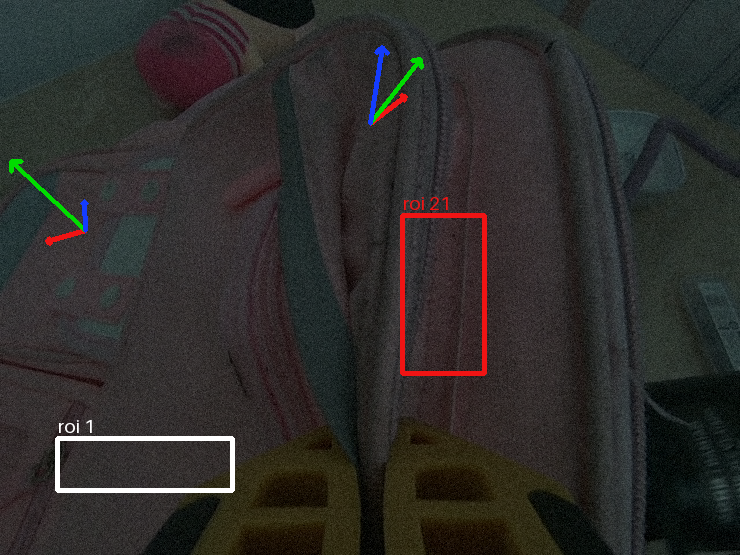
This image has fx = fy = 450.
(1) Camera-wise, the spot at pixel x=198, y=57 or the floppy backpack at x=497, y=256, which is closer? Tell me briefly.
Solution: The floppy backpack at x=497, y=256, by the look of it.
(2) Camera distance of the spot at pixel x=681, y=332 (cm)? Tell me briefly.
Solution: Somewhere near 38.3cm.
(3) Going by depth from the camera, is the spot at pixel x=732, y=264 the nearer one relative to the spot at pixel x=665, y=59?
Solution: yes
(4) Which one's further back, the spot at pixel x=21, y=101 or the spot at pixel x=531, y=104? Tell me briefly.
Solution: The spot at pixel x=21, y=101 is more distant.
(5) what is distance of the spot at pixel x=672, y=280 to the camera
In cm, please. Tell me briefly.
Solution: Its depth is about 40.7cm.
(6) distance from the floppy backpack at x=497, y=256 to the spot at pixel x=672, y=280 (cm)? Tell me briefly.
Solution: It comes to 39.7cm.
